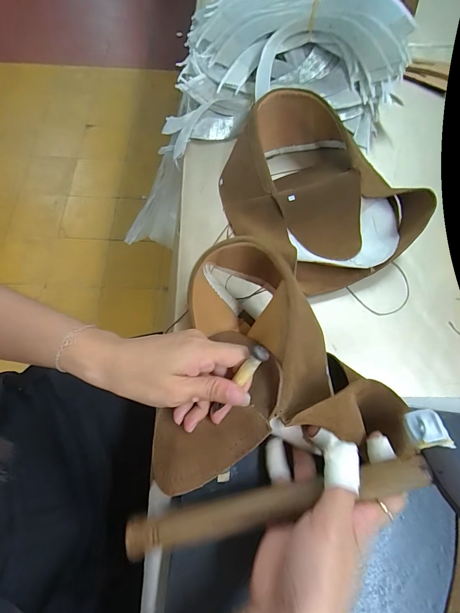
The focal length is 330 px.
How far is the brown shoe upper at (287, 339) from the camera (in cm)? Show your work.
Edges: (152, 455), (414, 453)
True size ≈ 24.8 cm
Apparent size = √((414 - 152)² + (455 - 453)²) = 262 px
Depth = focal length × true size / apparent size = 330 × 24.8 / 262 = 31.2 cm
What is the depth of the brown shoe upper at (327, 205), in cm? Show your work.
Edges: (248, 113), (408, 248)
True size ≈ 25.6 cm
Apparent size = √((408 - 248)² + (248 - 113)²) = 209 px
Depth = focal length × true size / apparent size = 330 × 25.6 / 209 = 40.4 cm
